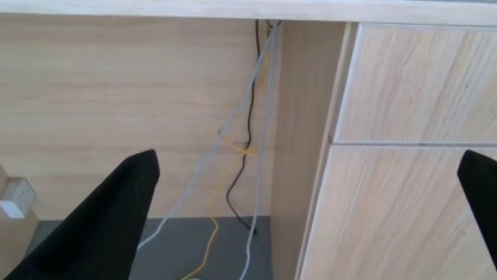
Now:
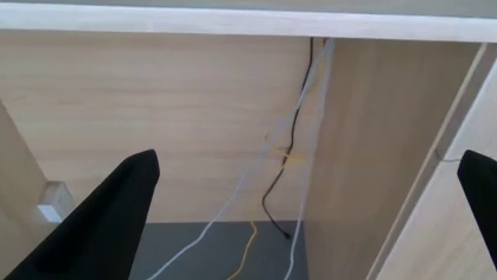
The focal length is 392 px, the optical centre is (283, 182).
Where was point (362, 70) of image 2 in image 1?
[293, 60]
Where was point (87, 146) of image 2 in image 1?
[45, 141]
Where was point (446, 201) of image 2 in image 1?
[348, 186]
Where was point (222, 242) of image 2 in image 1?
[187, 237]
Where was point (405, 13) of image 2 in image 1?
out of view
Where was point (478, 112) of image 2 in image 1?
[354, 93]
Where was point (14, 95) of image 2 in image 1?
out of view
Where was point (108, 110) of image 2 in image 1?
[62, 105]
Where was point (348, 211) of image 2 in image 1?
[289, 203]
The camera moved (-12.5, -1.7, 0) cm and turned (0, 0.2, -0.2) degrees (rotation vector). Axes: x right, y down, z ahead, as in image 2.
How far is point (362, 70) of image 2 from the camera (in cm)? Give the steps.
Same point in image 1: (293, 60)
Lens distortion: small
Without the rotation = (293, 60) rotated by (0, -0.2, 0.2) degrees = (292, 60)
Parallax in x = 292 - 362 = -70 px
Pixels from centre = 292 - 283 = 9 px
Depth = (focal length · move right - pixels from centre · move ahead) / parallax = (392 · (-12.5) - 9 · 0) / (-70) = (-4900 - 0) / (-70) = -4900 / (-70) = 70.0 cm
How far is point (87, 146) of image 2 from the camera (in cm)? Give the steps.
Same point in image 1: (45, 141)
Lens distortion: small
Without the rotation = (45, 141) rotated by (0, -0.2, 0.2) degrees = (43, 140)
Parallax in x = 43 - 87 = -44 px
Pixels from centre = 43 - 283 = -240 px
Depth = (focal length · move right - pixels from centre · move ahead) / parallax = (392 · (-12.5) - (-240) · 0) / (-44) = (-4900 - 0) / (-44) = -4900 / (-44) = 111.4 cm
